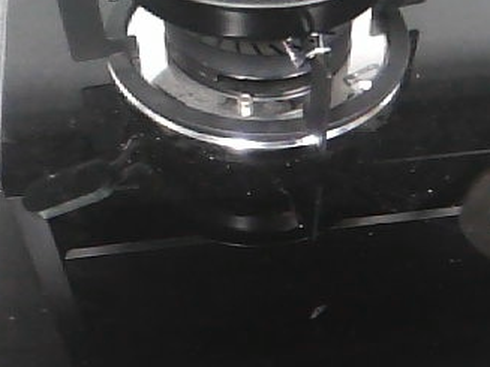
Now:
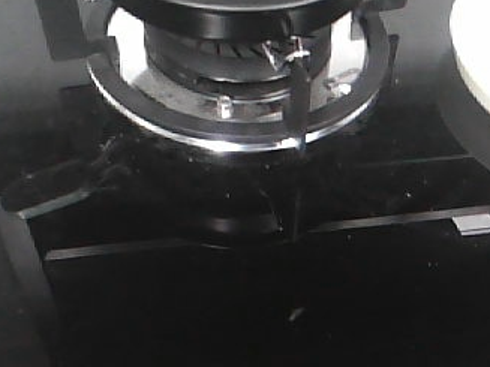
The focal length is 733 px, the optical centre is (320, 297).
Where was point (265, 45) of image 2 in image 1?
[286, 42]
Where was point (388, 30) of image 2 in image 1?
[409, 26]
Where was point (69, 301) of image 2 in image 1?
[92, 300]
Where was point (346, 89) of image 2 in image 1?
[367, 85]
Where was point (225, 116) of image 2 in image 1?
[246, 114]
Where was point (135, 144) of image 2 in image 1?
[156, 143]
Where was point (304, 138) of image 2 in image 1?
[325, 135]
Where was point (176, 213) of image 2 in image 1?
[196, 211]
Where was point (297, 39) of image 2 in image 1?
[318, 36]
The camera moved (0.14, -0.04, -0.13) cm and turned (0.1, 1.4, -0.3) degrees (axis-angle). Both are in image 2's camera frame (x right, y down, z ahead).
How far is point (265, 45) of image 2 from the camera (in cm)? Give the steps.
Match in image 1: (286, 42)
Lens distortion: small
Without the rotation = (286, 42) rotated by (-0.1, -1.4, 0.3) degrees = (269, 43)
Parallax in x = 269 - 265 = 4 px, too small to triangulate
Depth ≈ 36.0 cm
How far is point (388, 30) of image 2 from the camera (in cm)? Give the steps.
Match in image 1: (409, 26)
Lens distortion: small
Without the rotation = (409, 26) rotated by (-0.1, -1.4, 0.3) degrees = (392, 29)
Parallax in x = 392 - 388 = 4 px, too small to triangulate
Depth ≈ 47.2 cm
